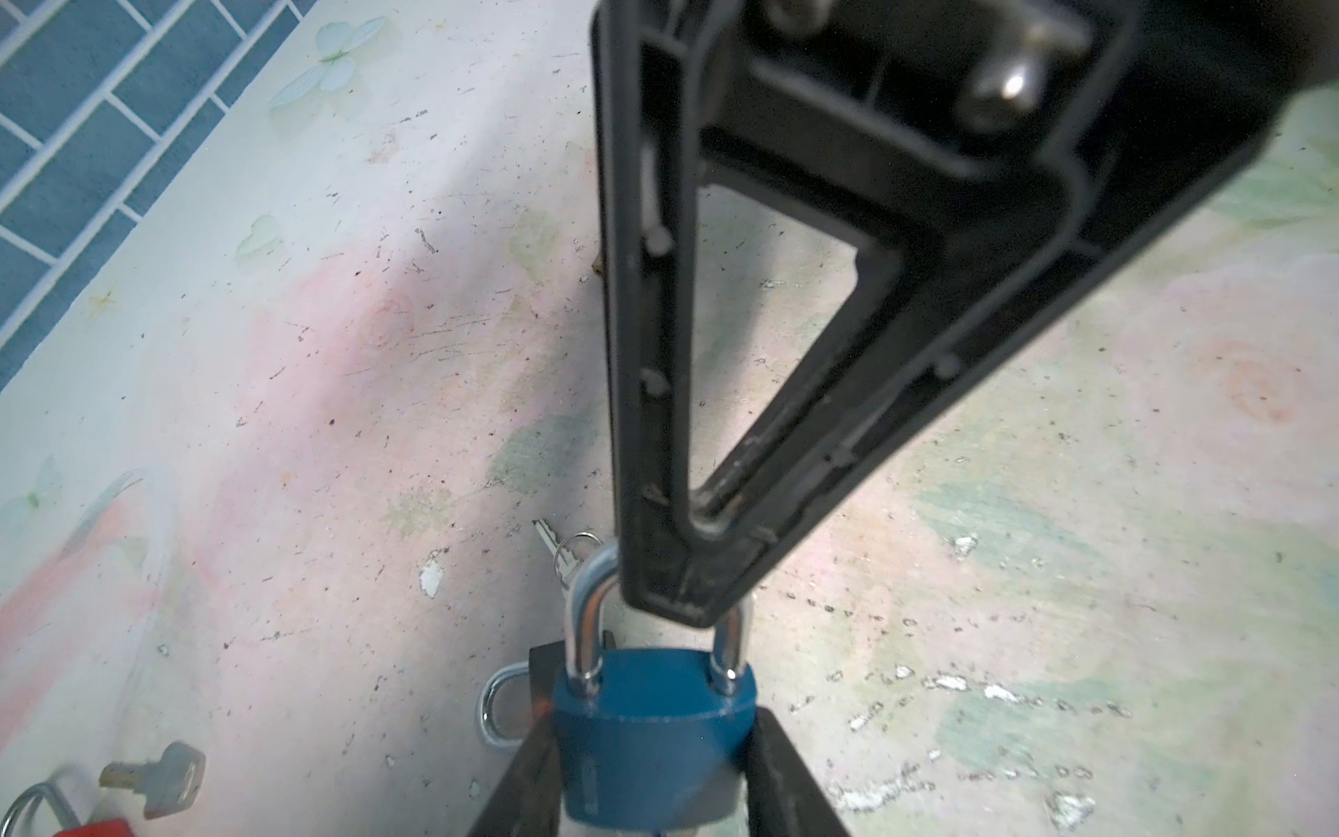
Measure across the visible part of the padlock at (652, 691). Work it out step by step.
Physical size ≈ 3.6 cm
Edges: (560, 678), (755, 707)
Size in the image = √((755 - 560)² + (707 - 678)²) = 197 px
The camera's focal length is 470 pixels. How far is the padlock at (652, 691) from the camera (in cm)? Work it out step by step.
Distance = focal length × physical size / size in the image = 470 × 3.6 / 197 = 8.6 cm
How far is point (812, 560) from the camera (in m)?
0.160
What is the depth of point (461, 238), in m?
0.269
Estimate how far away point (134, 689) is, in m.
0.210
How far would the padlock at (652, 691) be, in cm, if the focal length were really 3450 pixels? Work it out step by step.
Distance = focal length × physical size / size in the image = 3450 × 3.6 / 197 = 63.0 cm
